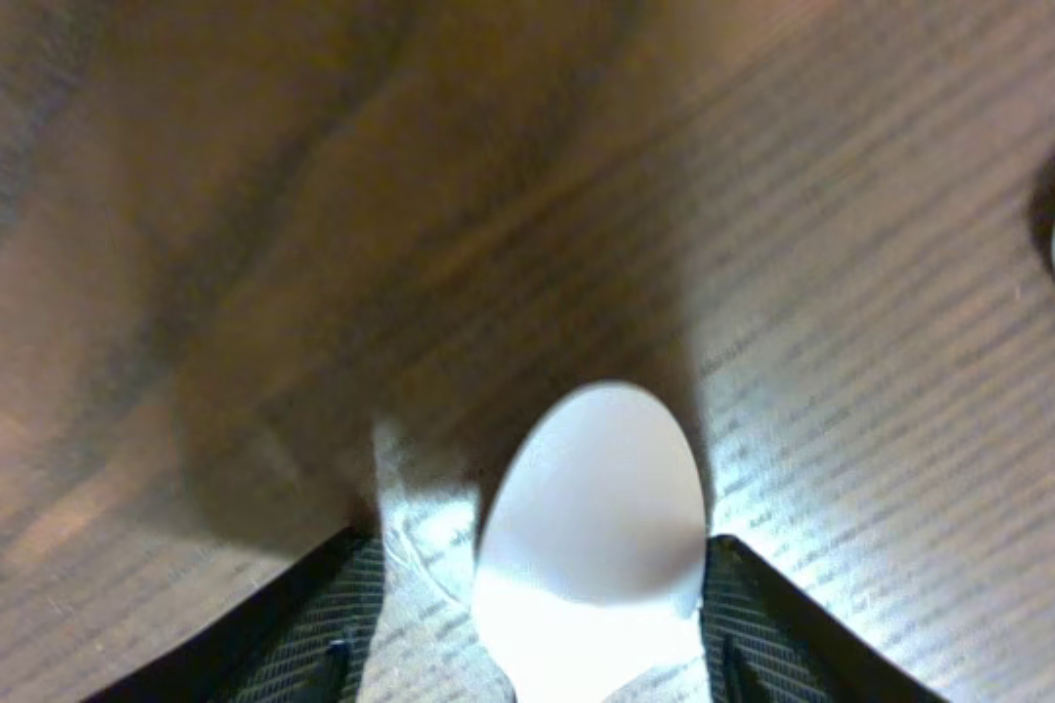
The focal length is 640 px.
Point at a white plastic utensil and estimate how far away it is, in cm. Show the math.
Pixel: (589, 575)
Opposite edges: (481, 542), (704, 542)
Span in pixels = 704 - 481 = 223 px
Actual span ≈ 3.3 cm
Distance = focal length × actual span / span in pixels = 640 × 3.3 / 223 = 9.5 cm
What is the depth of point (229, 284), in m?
0.08
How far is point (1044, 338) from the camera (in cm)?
9.0
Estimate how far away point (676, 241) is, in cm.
8.3
